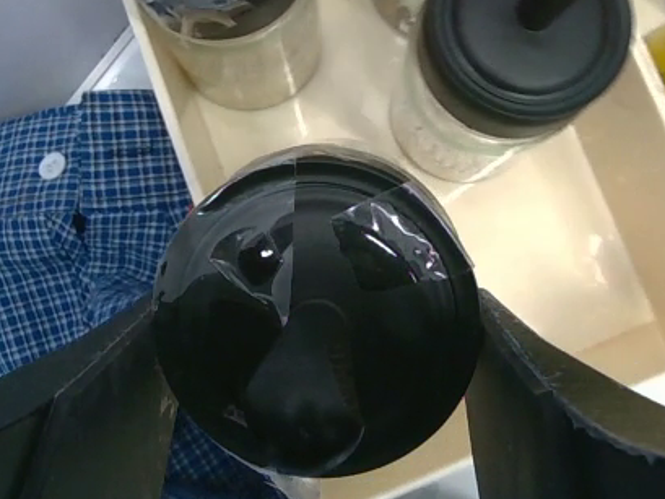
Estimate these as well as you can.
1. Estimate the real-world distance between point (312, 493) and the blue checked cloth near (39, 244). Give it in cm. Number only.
15.3
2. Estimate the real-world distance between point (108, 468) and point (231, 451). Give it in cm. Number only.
2.7
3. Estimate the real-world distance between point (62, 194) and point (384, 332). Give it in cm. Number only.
19.6
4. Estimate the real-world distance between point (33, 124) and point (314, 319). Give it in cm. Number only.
22.0
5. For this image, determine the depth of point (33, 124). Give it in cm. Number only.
28.1
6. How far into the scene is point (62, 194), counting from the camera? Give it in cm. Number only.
26.6
